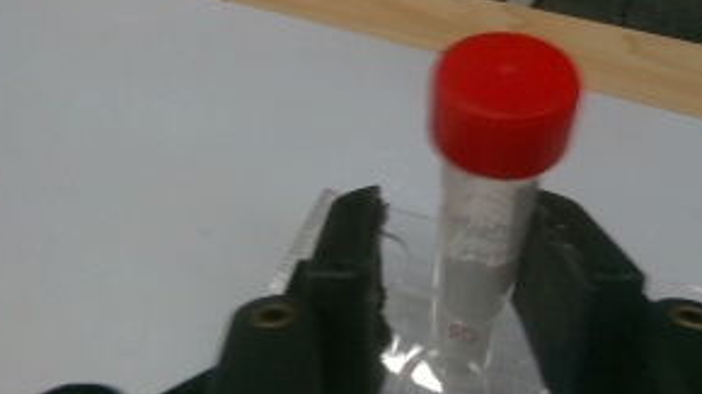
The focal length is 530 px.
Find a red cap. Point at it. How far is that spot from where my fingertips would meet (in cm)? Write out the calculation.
Where the fingertips would meet: pixel (440, 235), depth ≈ 11.2 cm
Red cap: pixel (504, 88), depth ≈ 6.9 cm
Forward = object depth - fingertip depth = 6.9 - 11.2 = -4.3 cm
Right of the fingertips ≈ 0.5 cm
Down from the fingertips ≈ -2.2 cm
Total distance = sqrt(forward^2 + right^2 + down^2) = sqrt((-4.3)^2 + 0.5^2 + (-2.2)^2) = 4.9 cm
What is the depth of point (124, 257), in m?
0.206
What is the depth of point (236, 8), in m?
0.320
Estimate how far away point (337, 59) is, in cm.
28.5
